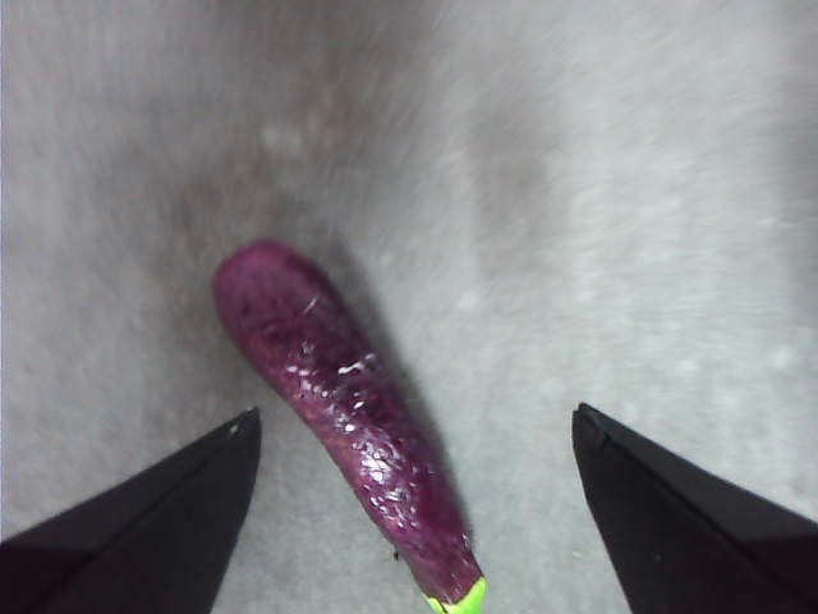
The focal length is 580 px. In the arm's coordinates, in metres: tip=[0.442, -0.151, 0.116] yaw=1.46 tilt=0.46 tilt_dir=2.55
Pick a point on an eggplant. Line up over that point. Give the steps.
Eggplant: at (340, 403)
Spot straight below the gripper: (377, 398)
Offset right in the image ≈ -0.013 m
Offset up in the image ≈ -0.001 m
Image right, in the arm's axes = (cos(yaw), sin(yaw)) = (cos(1.46), sin(1.46)) = (0.111, 0.994)
Image up, in the arm's axes = (-sin(yaw), cos(yaw)) = (-0.994, 0.111)
Move = offset right × image right + offset up × image up = -0.013 × (0.111, 0.994) + (-0.001) × (-0.994, 0.111) = (0.000, -0.013) m
New position = tip + move = (0.442, -0.151) + (0.000, -0.013) = (0.442, -0.164) m
Length of the move = √(0.000² + (-0.013)²) = 0.013 m
Lined up before the move (within 0.02 m)? 0.013 < 0.02, so yes
